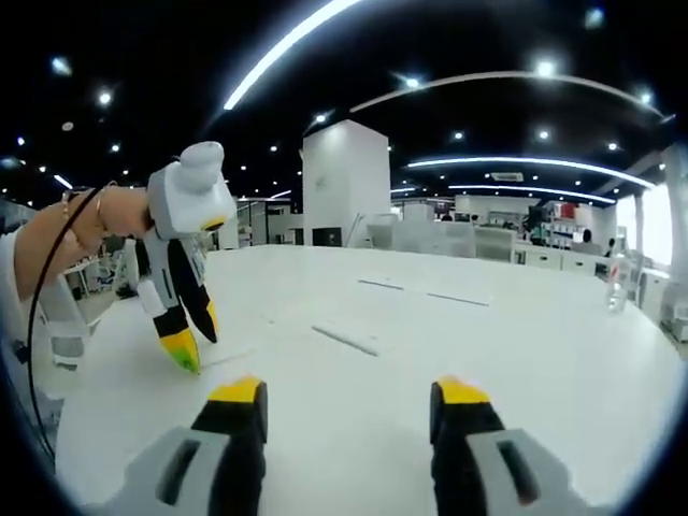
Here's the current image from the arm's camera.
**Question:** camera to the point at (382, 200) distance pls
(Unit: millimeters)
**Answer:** 3267 mm.

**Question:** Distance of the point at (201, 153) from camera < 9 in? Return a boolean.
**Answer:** True

